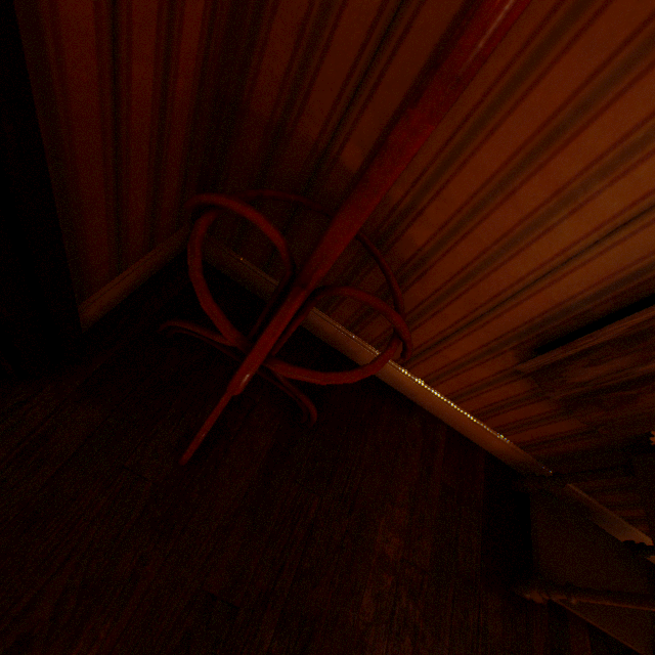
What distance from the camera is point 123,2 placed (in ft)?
1.97

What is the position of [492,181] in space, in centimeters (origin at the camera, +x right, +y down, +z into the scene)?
(47, -42, 94)

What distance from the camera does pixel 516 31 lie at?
0.72 meters

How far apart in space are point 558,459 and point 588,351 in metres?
0.90

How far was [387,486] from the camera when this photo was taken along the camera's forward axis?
1.45 metres

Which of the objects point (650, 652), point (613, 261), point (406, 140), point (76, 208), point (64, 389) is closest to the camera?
point (406, 140)

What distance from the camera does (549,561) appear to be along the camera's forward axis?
4.76ft

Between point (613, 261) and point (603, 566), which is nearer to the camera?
point (613, 261)

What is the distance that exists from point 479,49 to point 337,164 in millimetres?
673

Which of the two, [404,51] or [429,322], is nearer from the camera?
[404,51]

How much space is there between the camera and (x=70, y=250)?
875 millimetres

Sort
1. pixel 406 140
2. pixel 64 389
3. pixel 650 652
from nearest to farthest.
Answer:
pixel 406 140 < pixel 64 389 < pixel 650 652

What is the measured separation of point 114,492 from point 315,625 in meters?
0.79

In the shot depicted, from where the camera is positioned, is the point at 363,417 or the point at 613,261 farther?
the point at 363,417

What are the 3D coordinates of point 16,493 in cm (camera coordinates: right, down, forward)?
(-87, 46, 92)

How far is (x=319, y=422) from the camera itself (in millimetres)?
1454

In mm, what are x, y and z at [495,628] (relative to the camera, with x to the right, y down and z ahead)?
(701, 1256, 1364)

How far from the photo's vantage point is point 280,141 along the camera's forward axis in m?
1.07

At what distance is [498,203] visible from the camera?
969 mm

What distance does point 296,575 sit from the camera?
1128 millimetres

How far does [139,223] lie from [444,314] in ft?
3.81

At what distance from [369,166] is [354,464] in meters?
1.23

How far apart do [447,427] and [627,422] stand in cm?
76
